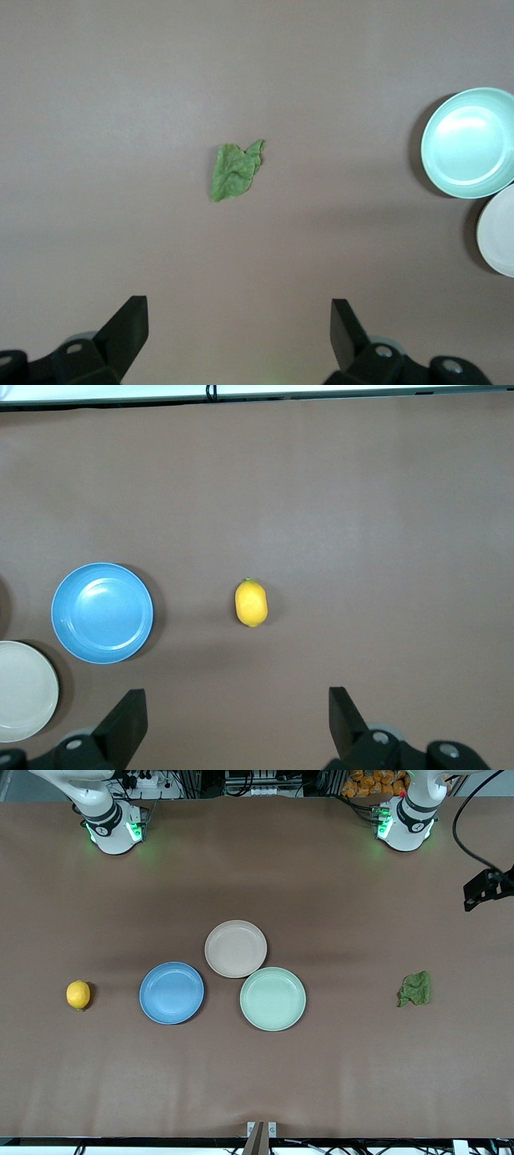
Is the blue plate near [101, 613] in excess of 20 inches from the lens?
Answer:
Yes.
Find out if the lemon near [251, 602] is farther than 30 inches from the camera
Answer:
No.
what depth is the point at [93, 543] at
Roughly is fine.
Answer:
24 inches.
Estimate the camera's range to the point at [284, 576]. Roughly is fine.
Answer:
25 inches.
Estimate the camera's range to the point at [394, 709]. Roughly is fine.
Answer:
25 inches.
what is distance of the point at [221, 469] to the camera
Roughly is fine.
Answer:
24 inches.
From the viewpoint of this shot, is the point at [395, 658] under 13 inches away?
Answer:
No.
